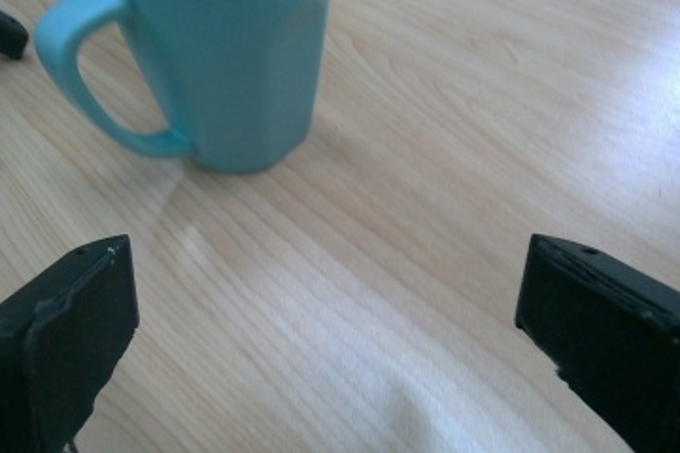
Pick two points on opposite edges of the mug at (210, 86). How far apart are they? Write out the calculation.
Real size ≈ 10.2 cm
Opposite edges: (59, 86), (316, 86)
Size in pixels = 316 - 59 = 257 px
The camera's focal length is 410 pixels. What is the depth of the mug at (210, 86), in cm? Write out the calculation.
Distance from the camera = focal length * real size / size in pixels = 410 * 10.2 / 257 = 16.3 cm
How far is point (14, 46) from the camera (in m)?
0.250
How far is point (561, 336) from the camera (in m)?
0.079
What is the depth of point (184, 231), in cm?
18.7
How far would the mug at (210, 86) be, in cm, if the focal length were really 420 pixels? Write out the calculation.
Distance from the camera = focal length * real size / size in pixels = 420 * 10.2 / 257 = 16.7 cm
